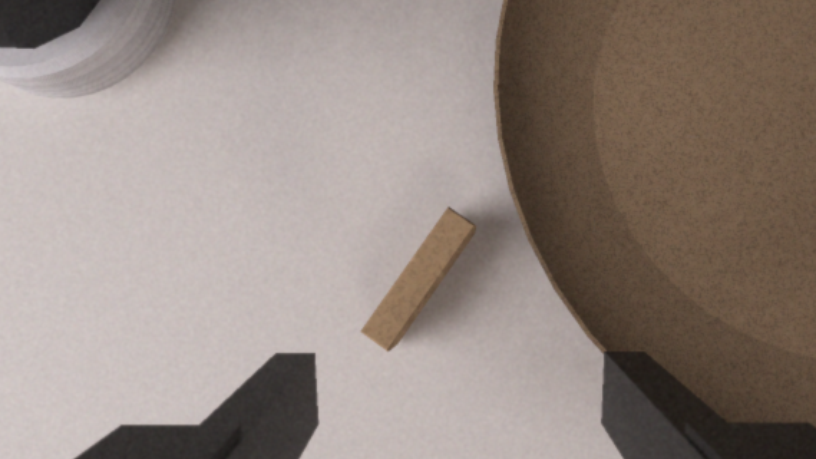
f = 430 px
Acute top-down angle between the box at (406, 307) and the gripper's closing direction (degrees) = 55°
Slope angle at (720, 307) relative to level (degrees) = 0°
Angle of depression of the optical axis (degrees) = 79°
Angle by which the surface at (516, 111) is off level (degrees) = 35°
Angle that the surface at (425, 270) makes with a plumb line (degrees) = 90°
